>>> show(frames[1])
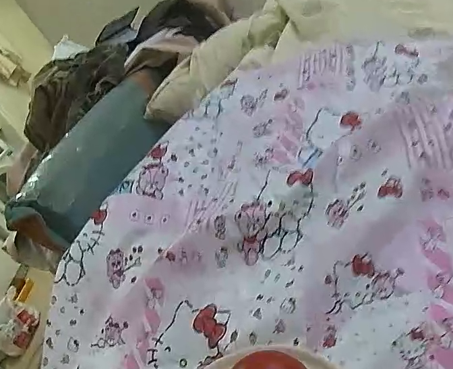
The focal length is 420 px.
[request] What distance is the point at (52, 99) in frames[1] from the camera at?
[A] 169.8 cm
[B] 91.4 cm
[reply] B
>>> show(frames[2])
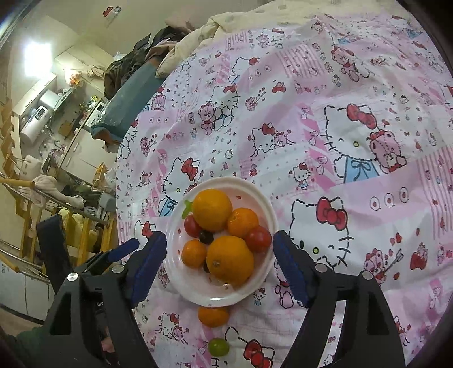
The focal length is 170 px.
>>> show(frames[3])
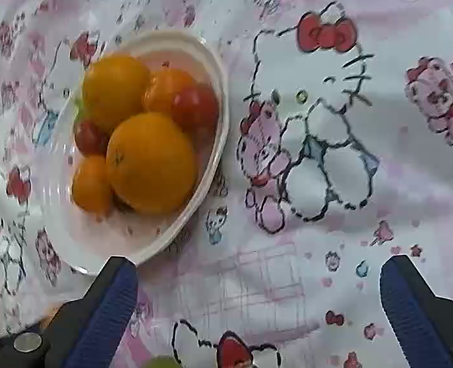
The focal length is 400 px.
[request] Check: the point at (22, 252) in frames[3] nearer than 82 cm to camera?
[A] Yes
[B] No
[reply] A
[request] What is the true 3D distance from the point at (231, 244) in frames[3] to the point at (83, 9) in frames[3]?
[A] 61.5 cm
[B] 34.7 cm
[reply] B
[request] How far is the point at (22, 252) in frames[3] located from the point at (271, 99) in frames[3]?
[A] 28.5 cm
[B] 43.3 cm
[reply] A
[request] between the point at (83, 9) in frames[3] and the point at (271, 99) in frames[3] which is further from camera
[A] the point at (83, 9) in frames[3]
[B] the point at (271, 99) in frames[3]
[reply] A
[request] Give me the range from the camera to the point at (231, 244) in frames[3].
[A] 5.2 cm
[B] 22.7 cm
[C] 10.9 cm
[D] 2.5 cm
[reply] B
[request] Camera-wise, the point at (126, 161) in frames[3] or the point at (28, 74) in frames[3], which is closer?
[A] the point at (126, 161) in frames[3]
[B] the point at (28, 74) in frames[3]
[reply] A
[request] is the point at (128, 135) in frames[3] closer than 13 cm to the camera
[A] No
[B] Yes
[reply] A
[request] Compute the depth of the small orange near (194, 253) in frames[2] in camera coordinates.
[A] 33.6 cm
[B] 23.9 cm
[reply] B
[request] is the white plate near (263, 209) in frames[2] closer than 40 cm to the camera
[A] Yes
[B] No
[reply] A
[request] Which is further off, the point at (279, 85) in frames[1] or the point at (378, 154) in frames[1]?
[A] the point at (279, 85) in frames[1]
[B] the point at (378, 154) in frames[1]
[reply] A
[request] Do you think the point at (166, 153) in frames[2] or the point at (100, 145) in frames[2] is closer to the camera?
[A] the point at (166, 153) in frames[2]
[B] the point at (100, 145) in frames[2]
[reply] A
